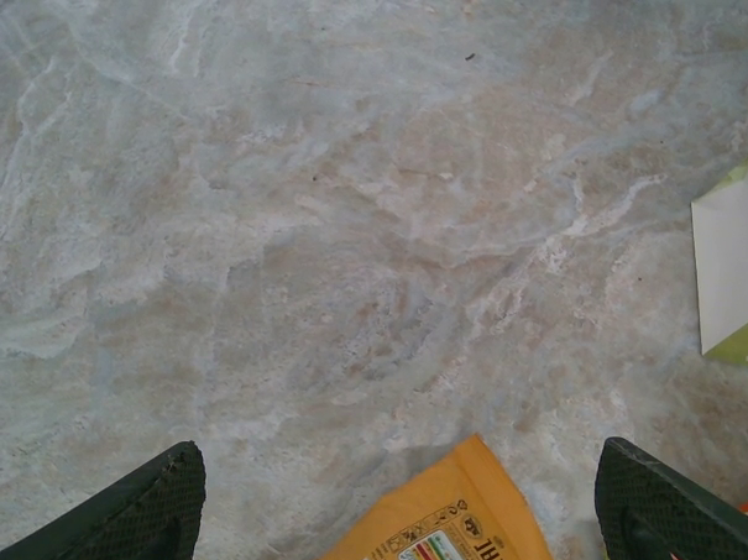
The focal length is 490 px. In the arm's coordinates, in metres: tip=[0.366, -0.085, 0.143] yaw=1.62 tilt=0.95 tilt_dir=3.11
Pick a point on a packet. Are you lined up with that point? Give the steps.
Packet: at (458, 530)
Spot straight below the gripper: (371, 506)
Offset right in the picture ~ 0.035 m
Offset up in the picture ~ -0.010 m
Picture right, in the arm's axes = (cos(yaw), sin(yaw)) = (cos(1.62), sin(1.62)) = (-0.049, 0.999)
Picture up, in the arm's axes = (-sin(yaw), cos(yaw)) = (-0.999, -0.049)
Move = offset right * picture right + offset up * picture up = 0.035 * (-0.049, 0.999) + (-0.010) * (-0.999, -0.049) = (0.008, 0.035) m
Target = tip + move = (0.366, -0.085) + (0.008, 0.035) = (0.374, -0.050) m
Distance to move = sqrt(0.008**2 + 0.035**2) = 0.036 m
Lined up (within 0.02 m)? 0.036 >= 0.02, so no
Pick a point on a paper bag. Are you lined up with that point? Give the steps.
Paper bag: at (743, 216)
Spot straight below the gripper: (371, 506)
Offset right in the picture ~ 0.201 m
Offset up in the picture ~ 0.144 m
Picture right, in the arm's axes = (cos(yaw), sin(yaw)) = (cos(1.62), sin(1.62)) = (-0.049, 0.999)
Picture up, in the arm's axes = (-sin(yaw), cos(yaw)) = (-0.999, -0.049)
Move = offset right * picture right + offset up * picture up = 0.201 * (-0.049, 0.999) + 0.144 * (-0.999, -0.049) = (-0.154, 0.194) m
Target = tip + move = (0.366, -0.085) + (-0.154, 0.194) = (0.212, 0.109) m
Distance to move = sqrt((-0.154)**2 + 0.194**2) = 0.248 m
Lined up (within 0.02 m)? 0.248 >= 0.02, so no
